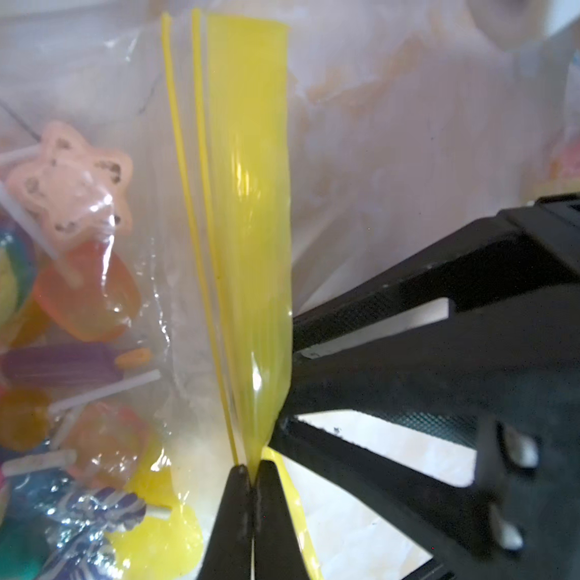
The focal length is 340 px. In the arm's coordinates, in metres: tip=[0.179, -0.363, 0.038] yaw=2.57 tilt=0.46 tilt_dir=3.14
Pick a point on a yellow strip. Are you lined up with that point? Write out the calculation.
Yellow strip: at (168, 45)
Where the gripper would land: (221, 440)
Gap right in the image ≈ -0.011 m
Gap up in the image ≈ 0.109 m
Image right, in the arm's axes = (cos(yaw), sin(yaw)) = (cos(2.57), sin(2.57)) = (-0.841, 0.541)
Image up, in the arm's axes = (-sin(yaw), cos(yaw)) = (-0.541, -0.841)
Move = gap right · image right + gap up · image up = -0.011 · (-0.841, 0.541) + 0.109 · (-0.541, -0.841) = (-0.050, -0.098) m
New position = tip + move = (0.179, -0.363) + (-0.050, -0.098) = (0.129, -0.461) m
Distance to move = √((-0.050)² + (-0.098)²) = 0.110 m
Lined up (within 0.02 m)? 0.110 ≥ 0.02, so no
